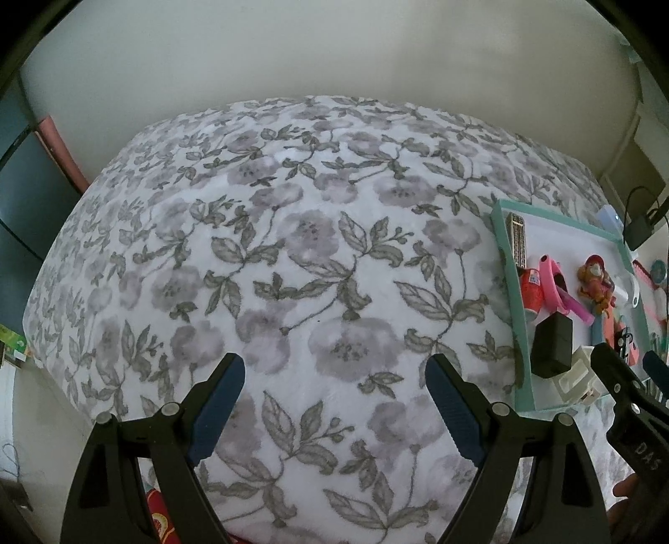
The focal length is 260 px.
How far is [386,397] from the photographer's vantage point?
0.191m

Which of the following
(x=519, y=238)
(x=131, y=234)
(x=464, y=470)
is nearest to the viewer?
(x=464, y=470)

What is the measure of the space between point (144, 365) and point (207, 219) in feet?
0.627

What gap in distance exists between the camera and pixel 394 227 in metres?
0.264

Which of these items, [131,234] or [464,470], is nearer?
[464,470]

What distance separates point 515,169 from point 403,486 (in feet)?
1.410

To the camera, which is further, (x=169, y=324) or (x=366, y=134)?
(x=366, y=134)

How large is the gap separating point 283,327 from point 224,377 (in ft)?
0.439

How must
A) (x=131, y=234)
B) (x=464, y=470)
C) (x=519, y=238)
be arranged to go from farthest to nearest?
(x=131, y=234), (x=519, y=238), (x=464, y=470)

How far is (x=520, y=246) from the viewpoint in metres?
0.224

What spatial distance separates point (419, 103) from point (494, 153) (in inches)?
8.72

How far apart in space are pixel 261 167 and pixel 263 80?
0.342 meters

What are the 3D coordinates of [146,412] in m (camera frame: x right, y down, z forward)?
(-0.190, 0.127, 0.188)

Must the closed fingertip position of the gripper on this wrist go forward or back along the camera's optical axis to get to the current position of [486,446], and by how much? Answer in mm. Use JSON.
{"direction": "back", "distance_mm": 75}

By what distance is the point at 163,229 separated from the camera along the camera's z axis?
0.292 meters

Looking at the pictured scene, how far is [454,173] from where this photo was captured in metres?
0.296

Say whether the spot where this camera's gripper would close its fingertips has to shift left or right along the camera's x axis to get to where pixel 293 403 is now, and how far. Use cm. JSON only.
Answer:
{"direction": "left", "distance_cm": 3.2}

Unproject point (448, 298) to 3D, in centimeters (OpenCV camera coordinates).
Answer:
(10.8, 1.0, 22.5)

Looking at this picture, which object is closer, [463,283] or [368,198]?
[463,283]

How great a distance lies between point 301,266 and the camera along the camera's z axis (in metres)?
0.249

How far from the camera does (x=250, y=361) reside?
0.210 m

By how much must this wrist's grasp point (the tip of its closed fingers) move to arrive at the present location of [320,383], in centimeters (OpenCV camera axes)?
(-1.0, 4.3, 6.9)

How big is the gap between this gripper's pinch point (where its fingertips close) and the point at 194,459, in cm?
8.7

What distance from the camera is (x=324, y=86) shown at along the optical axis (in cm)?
44.1

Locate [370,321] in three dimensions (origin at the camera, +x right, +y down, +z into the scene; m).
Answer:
(0.032, 0.029, 0.221)

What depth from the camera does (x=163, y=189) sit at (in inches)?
13.26

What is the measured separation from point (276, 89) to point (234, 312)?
0.534 m
